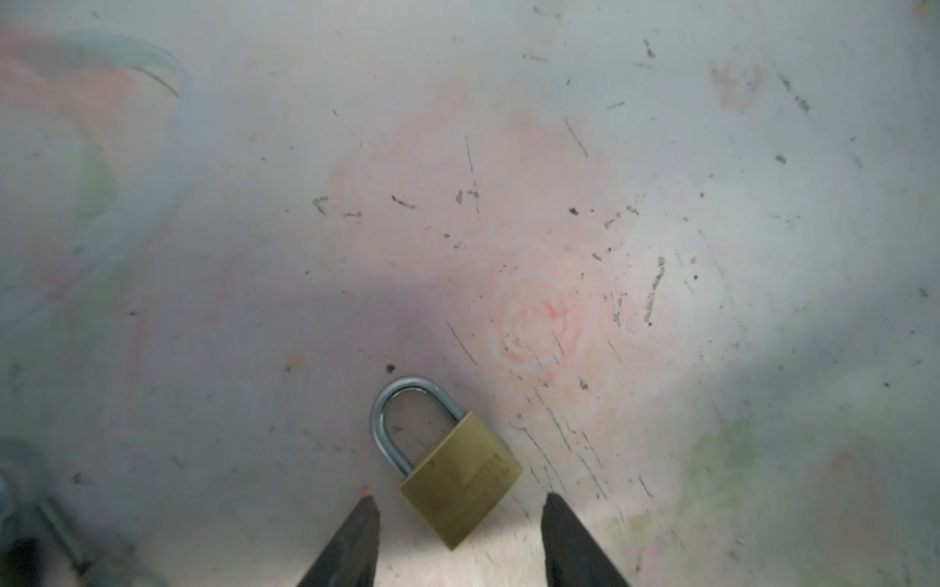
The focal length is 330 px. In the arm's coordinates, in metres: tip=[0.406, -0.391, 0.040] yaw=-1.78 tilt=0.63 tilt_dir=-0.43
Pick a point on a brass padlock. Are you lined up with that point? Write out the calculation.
Brass padlock: pixel (460, 483)
Where the gripper would land, going straight down: (446, 493)
Error right in the image ~ 0.006 m
Error up in the image ~ 0.002 m
Image right, in the arm's axes = (cos(yaw), sin(yaw)) = (cos(-1.78), sin(-1.78)) = (-0.208, -0.978)
Image up, in the arm's axes = (-sin(yaw), cos(yaw)) = (0.978, -0.208)
Move = error right * image right + error up * image up = 0.006 * (-0.208, -0.978) + 0.002 * (0.978, -0.208) = (0.001, -0.006) m
New position = tip + move = (0.406, -0.391) + (0.001, -0.006) = (0.407, -0.397) m
Distance to move = sqrt(0.001**2 + (-0.006)**2) = 0.006 m
Lined up (within 0.02 m)? 0.006 < 0.02, so yes
